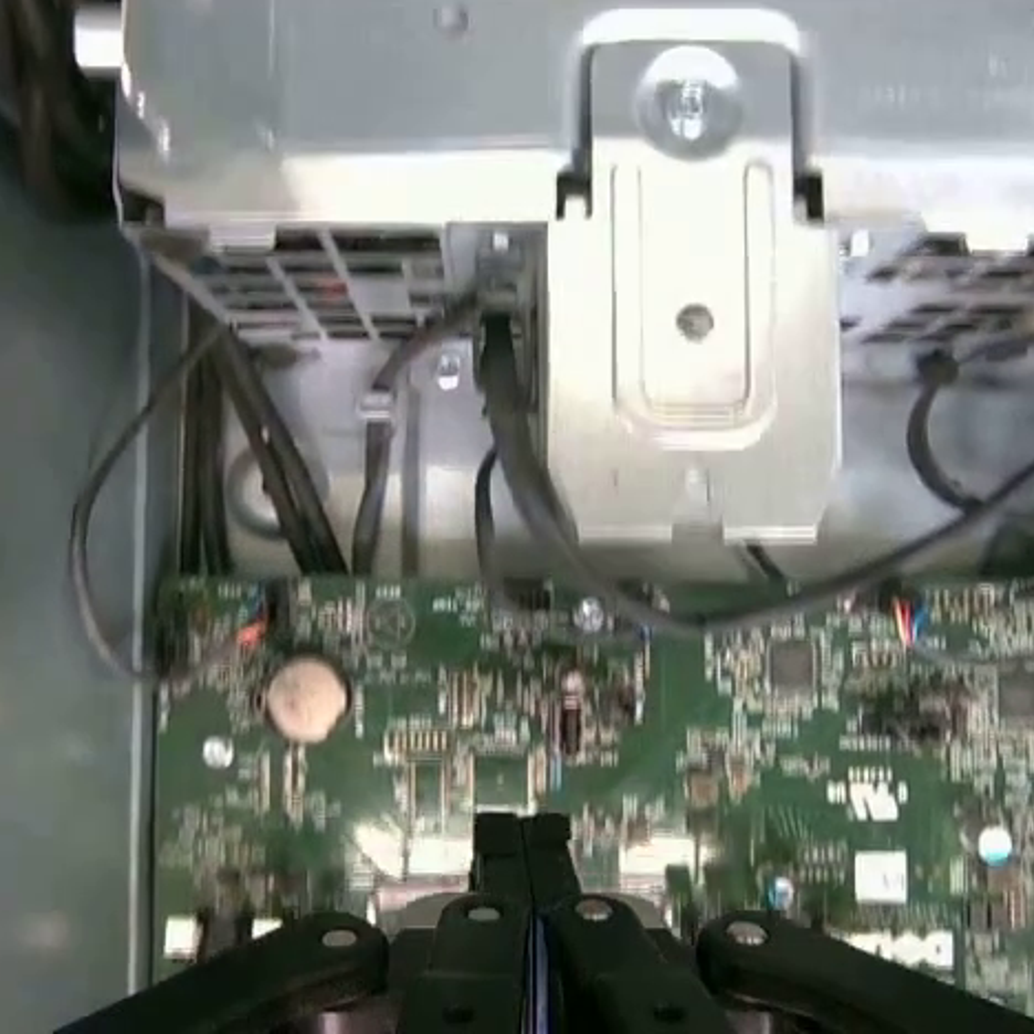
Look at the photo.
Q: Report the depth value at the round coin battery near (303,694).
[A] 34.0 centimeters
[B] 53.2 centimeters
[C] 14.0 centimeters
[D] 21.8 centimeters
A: D
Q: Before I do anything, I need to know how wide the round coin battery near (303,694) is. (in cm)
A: 2.1 centimeters.
